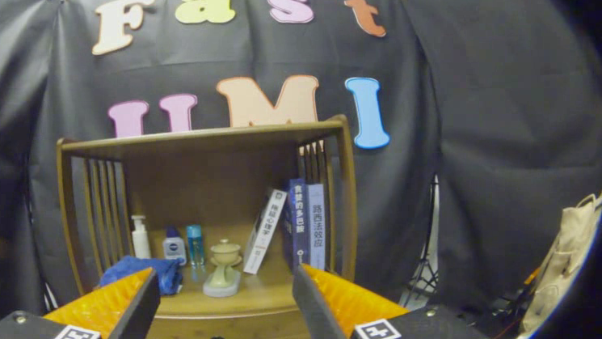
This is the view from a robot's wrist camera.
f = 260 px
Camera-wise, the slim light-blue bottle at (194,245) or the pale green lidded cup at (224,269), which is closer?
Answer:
the pale green lidded cup
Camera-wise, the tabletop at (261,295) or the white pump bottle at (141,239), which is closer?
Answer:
the tabletop
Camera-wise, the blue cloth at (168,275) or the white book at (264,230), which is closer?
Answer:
the blue cloth
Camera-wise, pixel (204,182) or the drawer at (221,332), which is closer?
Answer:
the drawer at (221,332)
